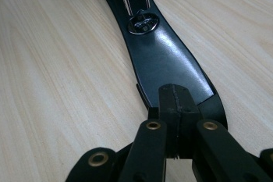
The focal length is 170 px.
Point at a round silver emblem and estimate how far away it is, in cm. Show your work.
Location: (143, 22)
Edges: (129, 24), (157, 24)
Apparent span = 157 - 129 = 28 px
True span ≈ 2.5 cm
Depth = focal length · true span / apparent span = 170 · 2.5 / 28 = 15.2 cm
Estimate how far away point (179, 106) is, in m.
0.079
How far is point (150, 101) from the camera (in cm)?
9.9
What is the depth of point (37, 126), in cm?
13.4
